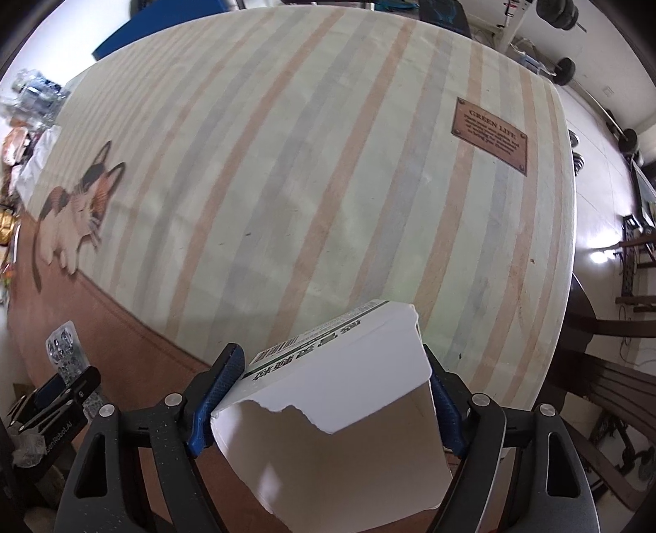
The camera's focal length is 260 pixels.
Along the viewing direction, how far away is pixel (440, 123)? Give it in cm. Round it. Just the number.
17
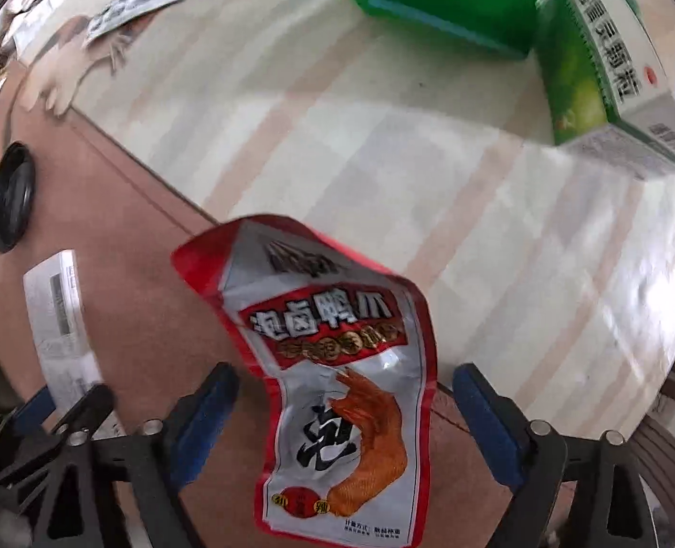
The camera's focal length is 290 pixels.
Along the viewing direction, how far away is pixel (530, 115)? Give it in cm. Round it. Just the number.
12
